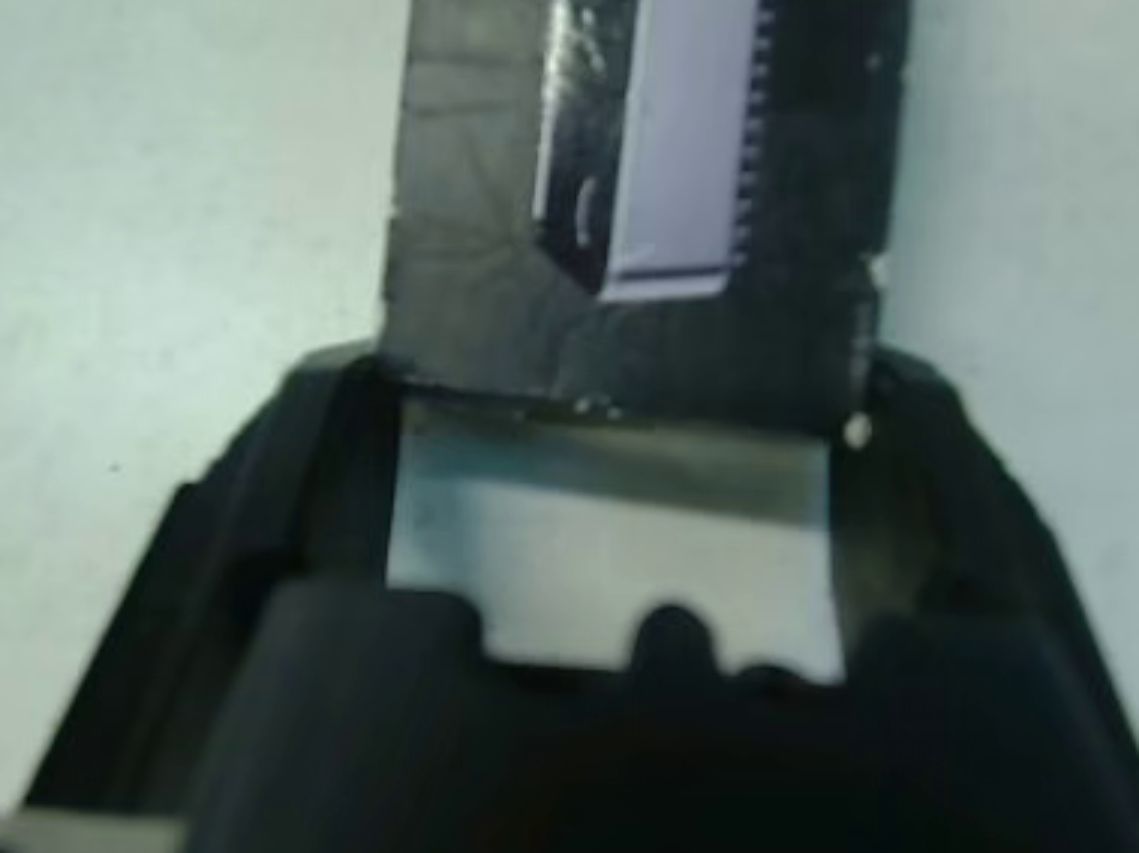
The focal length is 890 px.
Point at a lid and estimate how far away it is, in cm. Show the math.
Pixel: (659, 16)
Endpoints: (414, 34), (899, 80)
Span in pixels = sqrt((899 - 414)^2 + (80 - 34)^2) = 487 px
Real span: about 5.4 cm
Distance from the camera = focal length * real span / span in pixels = 890 * 5.4 / 487 = 9.9 cm
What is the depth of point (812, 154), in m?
0.096
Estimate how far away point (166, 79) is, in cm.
13.4
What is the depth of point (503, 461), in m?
0.126
